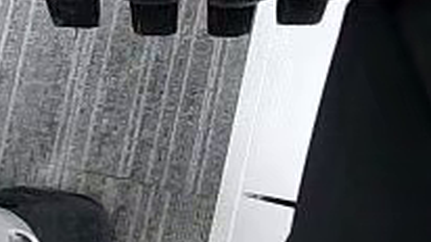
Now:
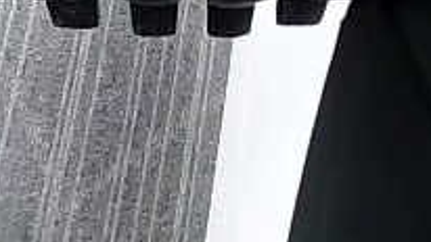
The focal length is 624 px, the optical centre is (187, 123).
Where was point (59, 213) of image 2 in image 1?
[84, 102]
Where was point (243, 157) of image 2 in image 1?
[273, 56]
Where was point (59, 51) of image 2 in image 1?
out of view
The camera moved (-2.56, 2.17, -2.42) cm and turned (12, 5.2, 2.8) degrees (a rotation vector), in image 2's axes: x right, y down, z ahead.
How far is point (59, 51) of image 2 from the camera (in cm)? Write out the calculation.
In image 1: out of view, so can't triangulate
Depth by eye: about 64.5 cm
